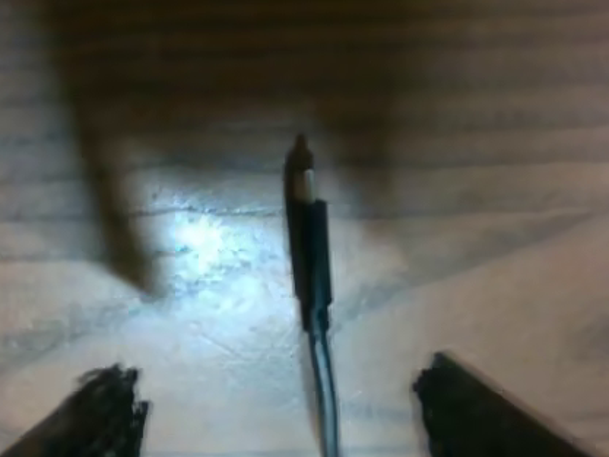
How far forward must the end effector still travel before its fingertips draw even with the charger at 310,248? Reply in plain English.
For the fingertips to be even with the charger at 310,248, the arm must advance 30 mm.
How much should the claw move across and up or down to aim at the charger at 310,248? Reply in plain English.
The end effector points straight at the charger at 310,248 after shifting 11 mm right and 20 mm up.
